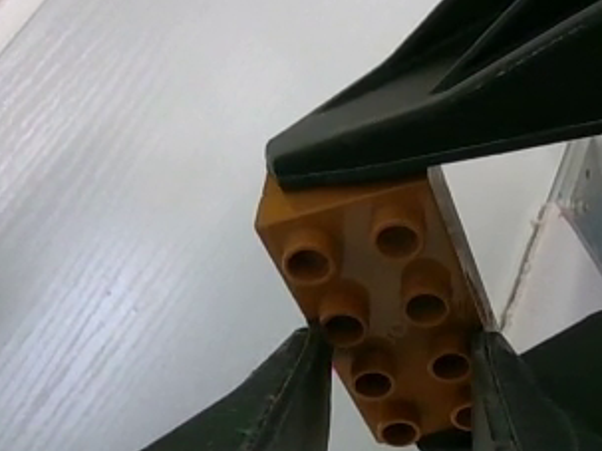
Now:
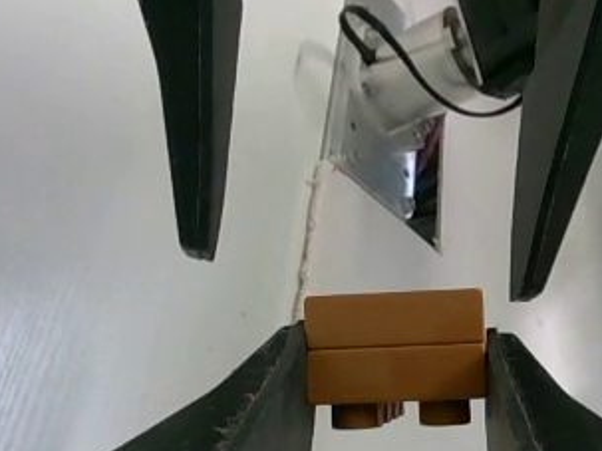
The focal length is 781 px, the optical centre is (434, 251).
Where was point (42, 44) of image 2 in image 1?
[337, 32]
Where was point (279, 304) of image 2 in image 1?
hidden
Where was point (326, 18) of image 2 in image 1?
hidden
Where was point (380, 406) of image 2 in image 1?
moved
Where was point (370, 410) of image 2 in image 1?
moved
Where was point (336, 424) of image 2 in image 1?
on the gripper
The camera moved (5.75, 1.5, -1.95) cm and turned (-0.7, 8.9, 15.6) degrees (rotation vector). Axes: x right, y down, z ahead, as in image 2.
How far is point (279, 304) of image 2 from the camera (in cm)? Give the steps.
Match in image 1: hidden, so can't triangulate
Estimated depth: about 42.9 cm
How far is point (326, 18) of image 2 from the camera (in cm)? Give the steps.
Match in image 1: hidden, so can't triangulate
Estimated depth: about 56.1 cm
